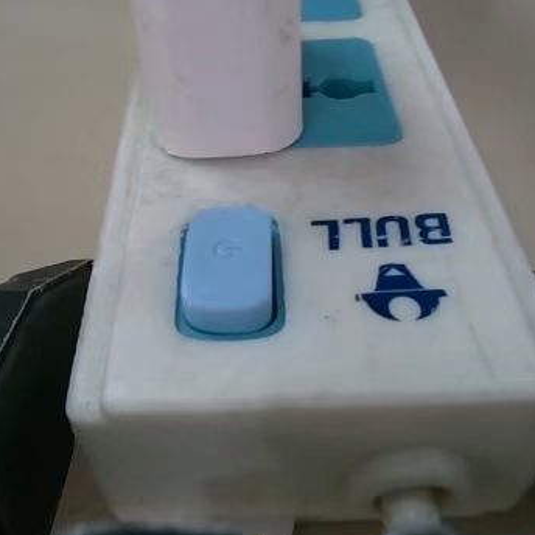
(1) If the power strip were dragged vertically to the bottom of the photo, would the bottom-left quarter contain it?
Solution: No.
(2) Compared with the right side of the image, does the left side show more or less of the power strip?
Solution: Less.
